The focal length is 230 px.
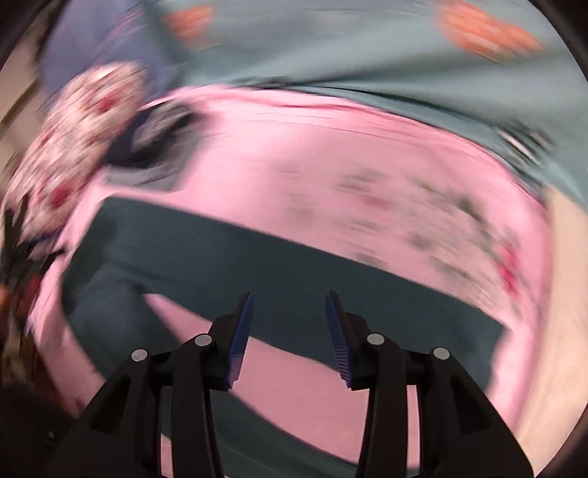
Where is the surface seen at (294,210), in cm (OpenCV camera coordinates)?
(0.4, -3.9, 30.0)

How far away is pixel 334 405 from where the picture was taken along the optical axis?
0.193m

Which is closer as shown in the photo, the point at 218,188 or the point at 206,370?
the point at 206,370

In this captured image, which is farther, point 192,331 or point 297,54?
point 297,54

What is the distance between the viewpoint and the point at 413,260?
0.825ft

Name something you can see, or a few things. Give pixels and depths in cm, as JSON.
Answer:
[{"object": "pants", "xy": [257, 265], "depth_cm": 27.6}]

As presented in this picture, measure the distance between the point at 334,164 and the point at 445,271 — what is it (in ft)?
0.718

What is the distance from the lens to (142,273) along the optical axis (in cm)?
28.1

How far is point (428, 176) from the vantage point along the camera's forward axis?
29.3 cm

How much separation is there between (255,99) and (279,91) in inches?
1.93

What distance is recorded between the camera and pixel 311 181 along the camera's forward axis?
0.316 m

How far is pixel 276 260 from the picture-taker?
275mm

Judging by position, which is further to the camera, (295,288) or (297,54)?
(297,54)

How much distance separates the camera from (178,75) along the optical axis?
0.448 metres

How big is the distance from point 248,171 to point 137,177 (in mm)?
236

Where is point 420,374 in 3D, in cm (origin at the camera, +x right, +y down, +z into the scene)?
(4.4, 4.6, 5.7)

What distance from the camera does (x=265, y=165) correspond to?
34.0cm

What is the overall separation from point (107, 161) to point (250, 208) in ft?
1.238
